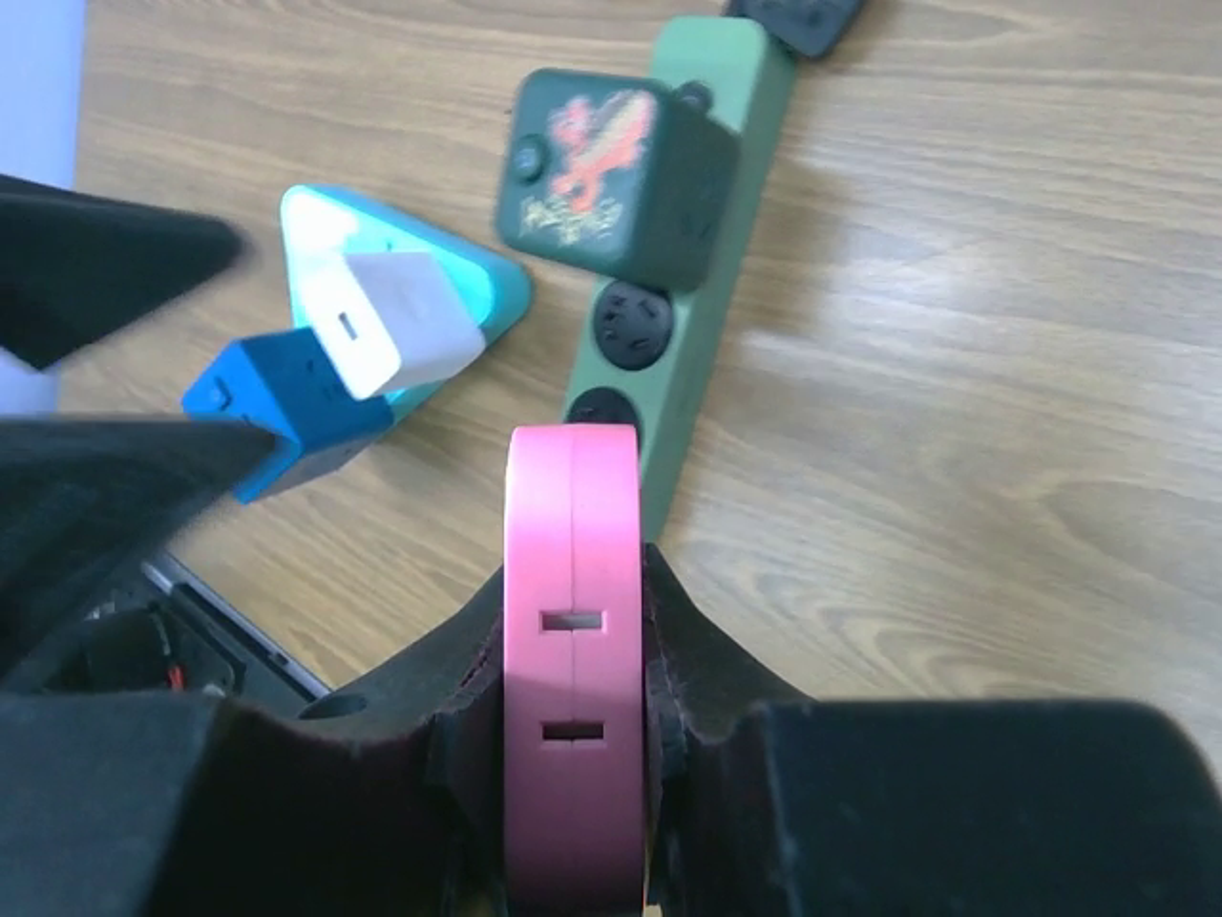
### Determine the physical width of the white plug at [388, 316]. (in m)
That'd be about 0.057 metres.

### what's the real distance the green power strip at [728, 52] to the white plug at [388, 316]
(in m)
My estimate is 0.156 metres.

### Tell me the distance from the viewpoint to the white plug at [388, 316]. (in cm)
Approximately 29.1 centimetres.

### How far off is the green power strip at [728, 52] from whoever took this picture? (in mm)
260 millimetres.

